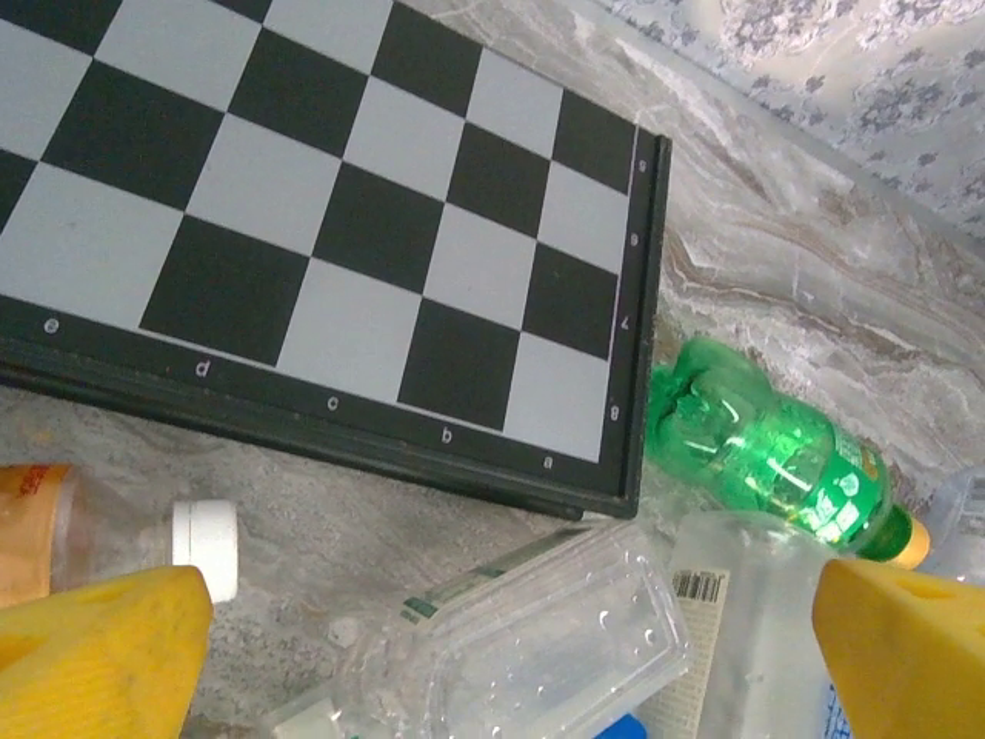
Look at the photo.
Operator: From the green bottle at (770, 464), is the gripper toward the left or right edge of the image?
Robot: left
Operator: Is the orange label at (31, 531) over to the left of my hand? (Y/N)
Robot: Y
Operator: is the orange label at (31, 531) farther from the camera than the green bottle at (770, 464) or closer? one word please
Robot: closer
